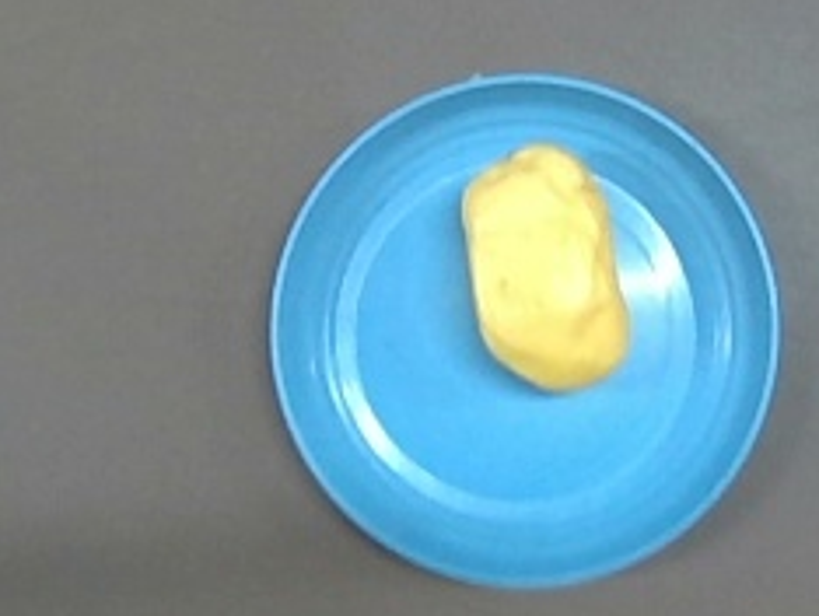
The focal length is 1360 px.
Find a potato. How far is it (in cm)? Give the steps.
Pixel: (540, 274)
Endpoints: (523, 149), (565, 391)
Apparent size = sqrt((565 - 523)^2 + (391 - 149)^2) = 246 px
Physical size ≈ 9.3 cm
Depth = focal length * physical size / apparent size = 1360 * 9.3 / 246 = 51.4 cm
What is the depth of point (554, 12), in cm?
53.6
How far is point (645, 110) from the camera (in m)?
0.524
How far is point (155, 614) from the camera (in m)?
0.574
